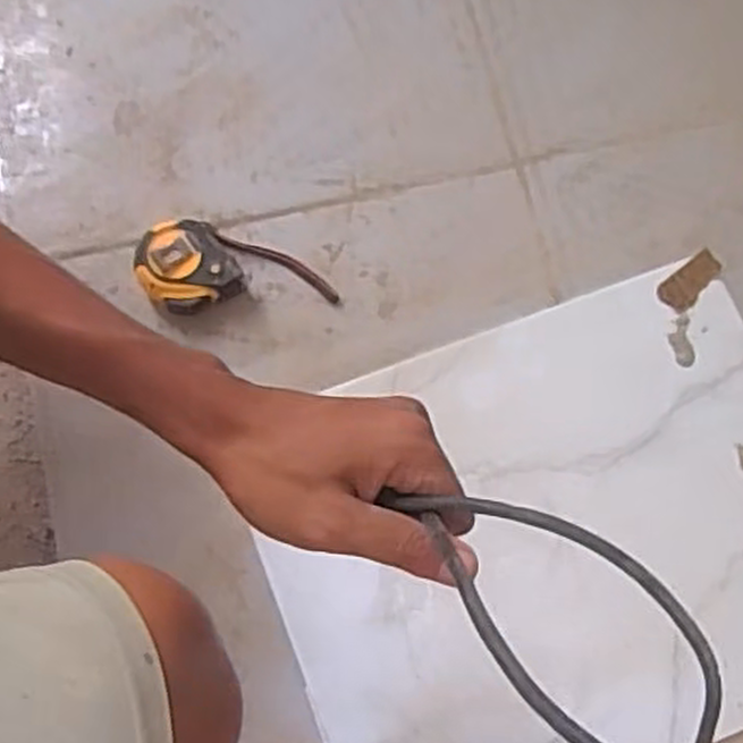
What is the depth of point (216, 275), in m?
0.643
